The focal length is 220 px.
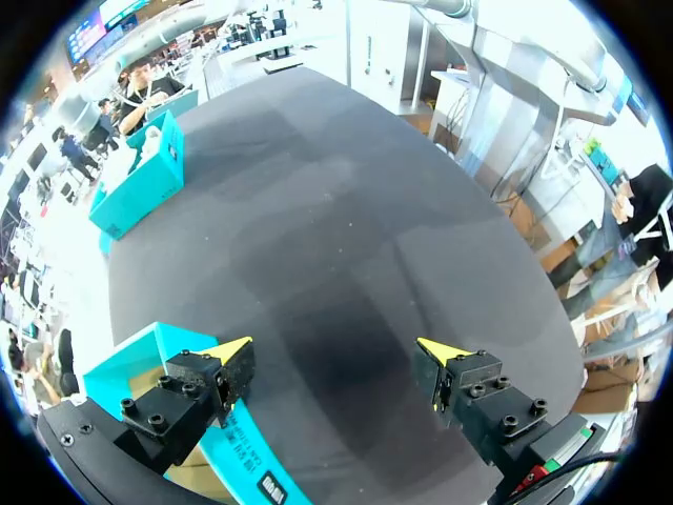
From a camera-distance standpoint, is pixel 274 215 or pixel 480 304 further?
pixel 274 215

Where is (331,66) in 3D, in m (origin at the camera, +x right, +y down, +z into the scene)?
(-0.043, -2.833, 2.401)

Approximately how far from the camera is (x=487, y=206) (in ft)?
1.342

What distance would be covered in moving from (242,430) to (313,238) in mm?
336

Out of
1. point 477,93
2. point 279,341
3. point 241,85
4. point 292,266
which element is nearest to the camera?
point 279,341

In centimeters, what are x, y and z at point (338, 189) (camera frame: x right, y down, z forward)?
(0.7, -13.7, 43.5)

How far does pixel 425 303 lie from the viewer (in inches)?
13.15

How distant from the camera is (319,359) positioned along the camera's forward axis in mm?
307

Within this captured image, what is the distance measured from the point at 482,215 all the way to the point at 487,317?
0.220 m

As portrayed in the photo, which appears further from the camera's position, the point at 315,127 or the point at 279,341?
the point at 315,127

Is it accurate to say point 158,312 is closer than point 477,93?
Yes

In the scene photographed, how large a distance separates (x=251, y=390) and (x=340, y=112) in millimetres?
725

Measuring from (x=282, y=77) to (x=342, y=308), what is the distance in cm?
104.4

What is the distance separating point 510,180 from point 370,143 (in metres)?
0.619

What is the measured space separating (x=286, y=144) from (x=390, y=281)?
1.390 ft

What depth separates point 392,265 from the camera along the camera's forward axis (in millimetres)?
363

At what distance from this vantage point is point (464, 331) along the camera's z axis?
309mm

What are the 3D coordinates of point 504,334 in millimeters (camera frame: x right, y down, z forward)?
(305, 137, 298)

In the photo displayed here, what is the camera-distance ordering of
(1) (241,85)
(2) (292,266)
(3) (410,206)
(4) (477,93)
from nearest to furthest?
(2) (292,266) < (3) (410,206) < (4) (477,93) < (1) (241,85)

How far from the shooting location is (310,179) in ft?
1.482

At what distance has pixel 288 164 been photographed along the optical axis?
1.565 ft

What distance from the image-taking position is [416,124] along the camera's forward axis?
1785mm

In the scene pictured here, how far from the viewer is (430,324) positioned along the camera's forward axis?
319 mm
